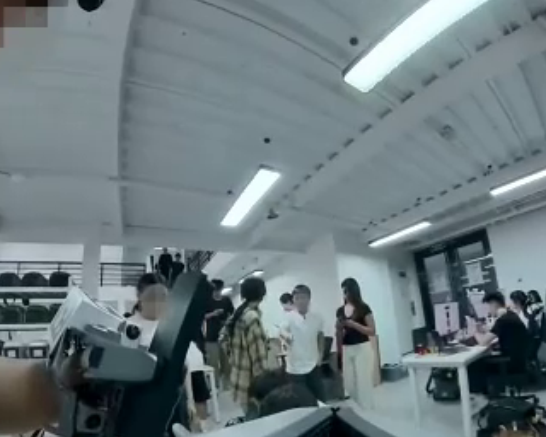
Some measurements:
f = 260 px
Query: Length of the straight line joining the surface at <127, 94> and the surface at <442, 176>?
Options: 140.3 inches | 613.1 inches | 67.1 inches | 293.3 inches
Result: 140.3 inches
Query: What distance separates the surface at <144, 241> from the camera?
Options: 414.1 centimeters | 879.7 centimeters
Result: 414.1 centimeters
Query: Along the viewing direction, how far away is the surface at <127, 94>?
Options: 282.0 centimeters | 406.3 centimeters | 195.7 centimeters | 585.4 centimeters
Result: 195.7 centimeters
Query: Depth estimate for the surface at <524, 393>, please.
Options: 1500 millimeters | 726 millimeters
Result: 1500 millimeters
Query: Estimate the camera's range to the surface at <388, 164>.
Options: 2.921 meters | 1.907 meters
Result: 2.921 meters
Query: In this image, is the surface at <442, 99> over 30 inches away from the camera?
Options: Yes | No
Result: Yes
